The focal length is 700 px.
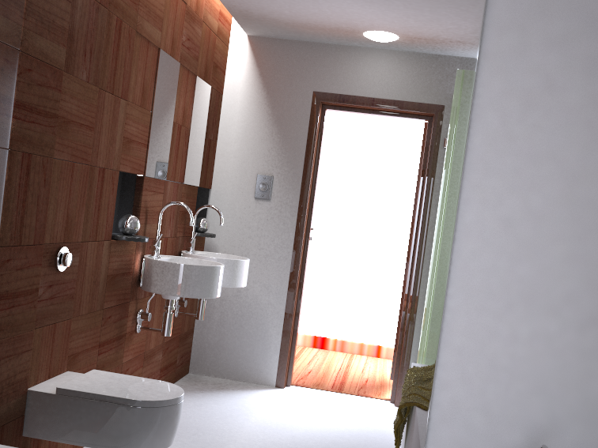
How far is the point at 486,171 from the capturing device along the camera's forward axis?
6.88ft

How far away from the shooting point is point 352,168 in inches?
83.9

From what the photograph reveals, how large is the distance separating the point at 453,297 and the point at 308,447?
0.64 m

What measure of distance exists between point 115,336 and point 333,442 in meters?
0.76

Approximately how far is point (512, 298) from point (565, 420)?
1.30ft

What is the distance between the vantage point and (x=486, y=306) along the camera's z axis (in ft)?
6.87

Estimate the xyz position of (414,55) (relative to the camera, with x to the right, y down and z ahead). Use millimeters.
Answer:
(344, -503, 2107)

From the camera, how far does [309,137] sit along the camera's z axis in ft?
7.05

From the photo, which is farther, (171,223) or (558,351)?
(171,223)

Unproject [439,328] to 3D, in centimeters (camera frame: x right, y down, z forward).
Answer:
(42, 31, 209)

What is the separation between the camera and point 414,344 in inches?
82.9

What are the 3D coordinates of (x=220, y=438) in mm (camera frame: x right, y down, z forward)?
(-247, 675, 2188)

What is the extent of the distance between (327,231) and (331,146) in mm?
258

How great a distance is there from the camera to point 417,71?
2.11 meters

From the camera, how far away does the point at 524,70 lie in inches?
82.0

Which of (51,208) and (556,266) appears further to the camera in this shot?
(51,208)

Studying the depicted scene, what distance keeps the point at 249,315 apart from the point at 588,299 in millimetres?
1018

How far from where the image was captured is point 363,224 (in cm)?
213

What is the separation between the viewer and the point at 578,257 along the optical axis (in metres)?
2.06

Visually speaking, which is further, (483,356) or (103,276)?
(103,276)

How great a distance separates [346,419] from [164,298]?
2.24ft
